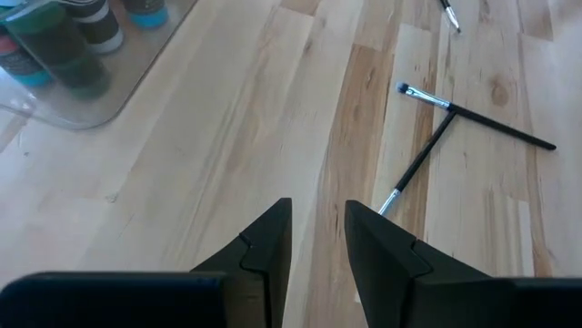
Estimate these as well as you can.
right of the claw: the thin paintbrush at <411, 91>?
yes
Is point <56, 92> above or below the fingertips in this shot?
above
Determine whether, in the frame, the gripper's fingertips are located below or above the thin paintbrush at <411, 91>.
below
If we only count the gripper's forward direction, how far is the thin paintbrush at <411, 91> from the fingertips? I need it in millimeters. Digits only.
183
